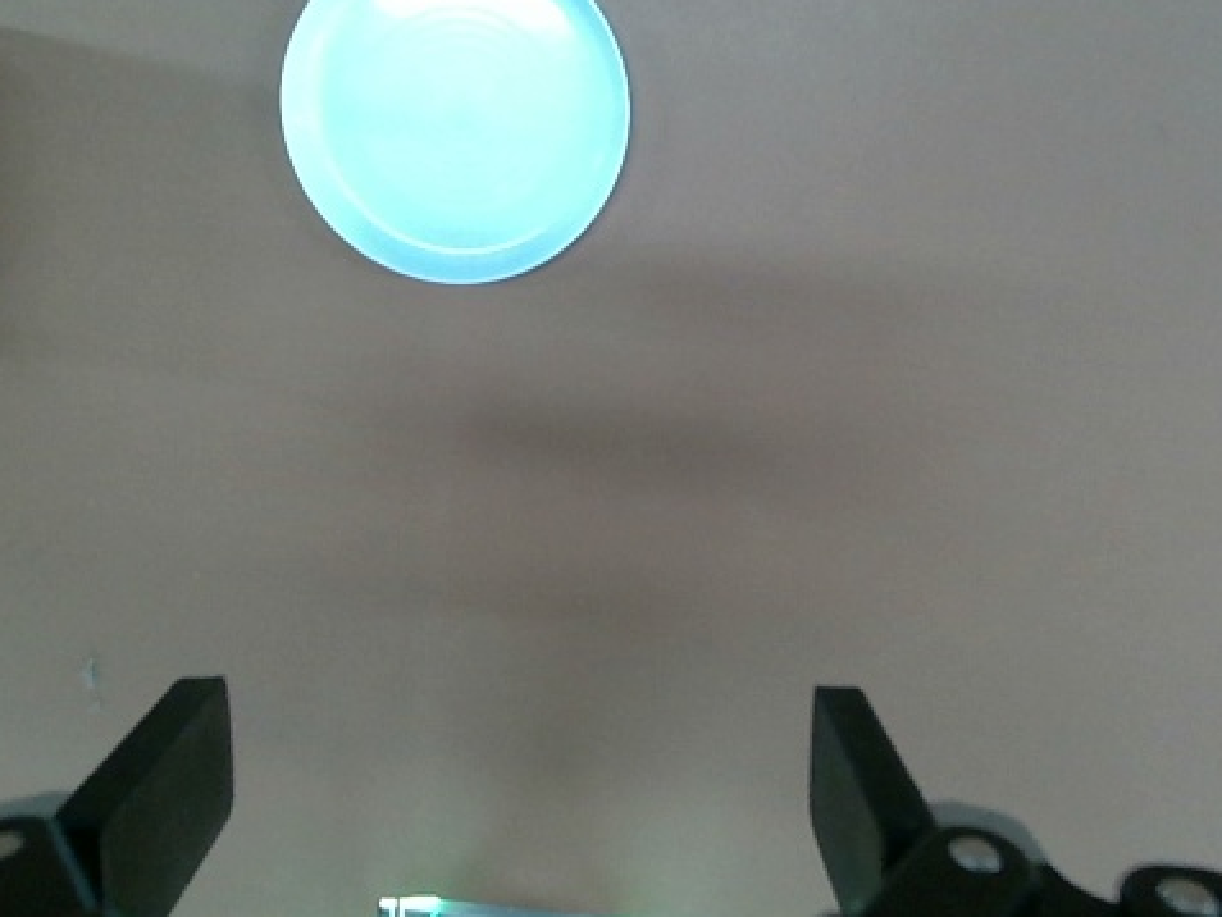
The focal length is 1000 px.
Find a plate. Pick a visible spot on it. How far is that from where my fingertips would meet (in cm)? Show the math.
Where the fingertips would meet: pixel (530, 710), depth ≈ 16.4 cm
Plate: pixel (454, 83), depth ≈ 53.7 cm
Forward = object depth − fingertip depth = 53.7 − 16.4 = 37.3 cm
Right of the fingertips ≈ -6.6 cm
Down from the fingertips ≈ -20.4 cm
Straight-line distance = √(forward² + right² + down²) = √(37.3² + (-6.6)² + (-20.4)²) = 43.0 cm
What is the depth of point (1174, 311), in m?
0.56
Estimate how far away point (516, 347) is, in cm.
57.8
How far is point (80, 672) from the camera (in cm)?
64.4
